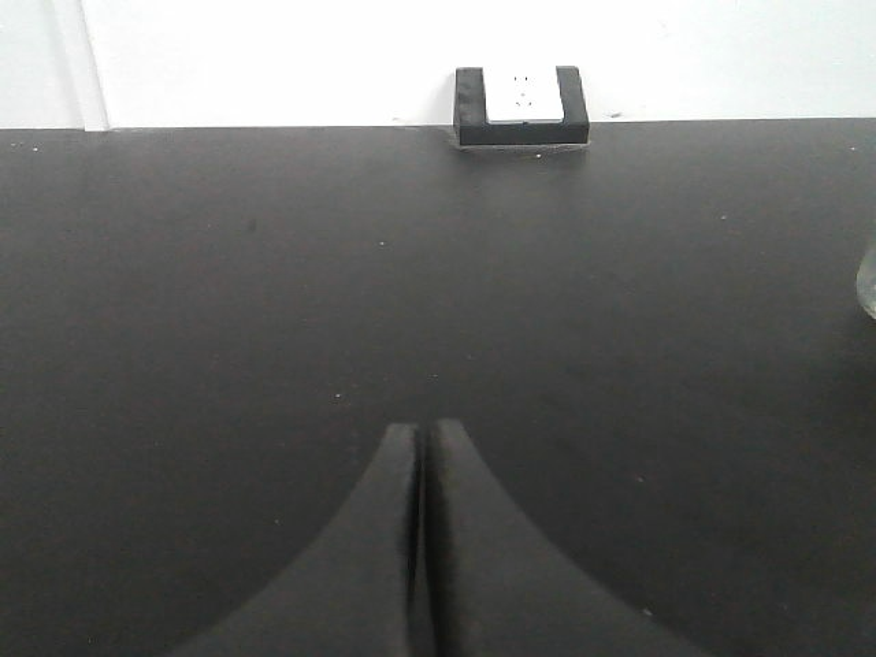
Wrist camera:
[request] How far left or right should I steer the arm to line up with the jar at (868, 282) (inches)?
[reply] right 11.3 inches
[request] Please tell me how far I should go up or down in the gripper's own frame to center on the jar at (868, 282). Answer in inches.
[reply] down 3.0 inches
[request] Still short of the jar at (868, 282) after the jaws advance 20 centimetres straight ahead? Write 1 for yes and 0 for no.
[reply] 1
